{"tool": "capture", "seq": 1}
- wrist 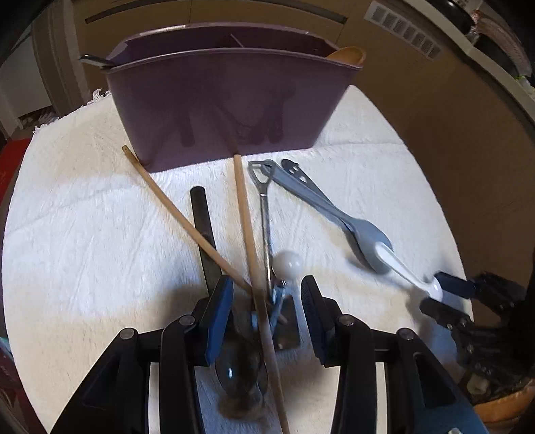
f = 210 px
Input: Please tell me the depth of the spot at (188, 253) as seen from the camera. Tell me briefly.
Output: 14.1 cm.
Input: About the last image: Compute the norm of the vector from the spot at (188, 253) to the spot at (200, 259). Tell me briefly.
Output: Best guess: 1.0 cm.
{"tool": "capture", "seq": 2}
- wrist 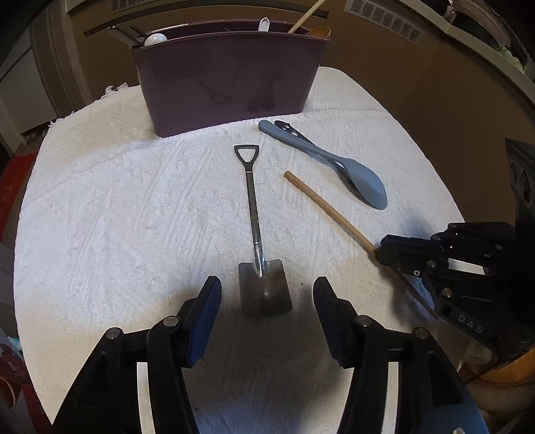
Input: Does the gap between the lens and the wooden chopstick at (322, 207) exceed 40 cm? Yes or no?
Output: no
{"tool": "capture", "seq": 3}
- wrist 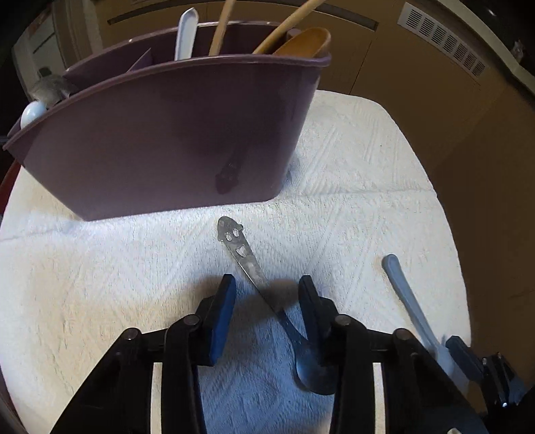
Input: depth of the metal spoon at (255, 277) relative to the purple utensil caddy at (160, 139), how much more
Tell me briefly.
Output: by 4.7 cm
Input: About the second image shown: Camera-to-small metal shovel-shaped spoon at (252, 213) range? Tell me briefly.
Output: Approximately 16.2 cm.
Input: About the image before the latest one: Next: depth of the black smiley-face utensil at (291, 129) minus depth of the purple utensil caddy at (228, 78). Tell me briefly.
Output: 5.7 cm, approximately.
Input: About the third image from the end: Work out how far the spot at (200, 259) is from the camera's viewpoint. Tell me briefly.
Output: Approximately 14.1 cm.
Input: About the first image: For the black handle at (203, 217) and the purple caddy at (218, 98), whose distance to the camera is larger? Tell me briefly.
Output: The black handle is more distant.
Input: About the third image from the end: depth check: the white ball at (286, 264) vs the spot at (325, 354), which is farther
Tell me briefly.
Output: It's the white ball at (286, 264).
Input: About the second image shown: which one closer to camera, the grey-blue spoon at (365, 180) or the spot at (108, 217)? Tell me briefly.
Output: Pretty sure it's the spot at (108, 217).
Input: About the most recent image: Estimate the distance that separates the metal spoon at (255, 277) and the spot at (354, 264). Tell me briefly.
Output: That's roughly 7.0 cm.
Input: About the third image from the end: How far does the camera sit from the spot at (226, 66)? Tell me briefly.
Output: Close to 9.8 cm.
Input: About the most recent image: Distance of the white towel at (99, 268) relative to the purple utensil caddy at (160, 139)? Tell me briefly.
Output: Just about 10.8 cm.
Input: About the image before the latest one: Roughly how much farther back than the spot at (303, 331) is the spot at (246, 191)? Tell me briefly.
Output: The spot at (246, 191) is farther by 4.5 cm.
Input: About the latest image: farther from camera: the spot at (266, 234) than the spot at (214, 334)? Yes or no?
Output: yes
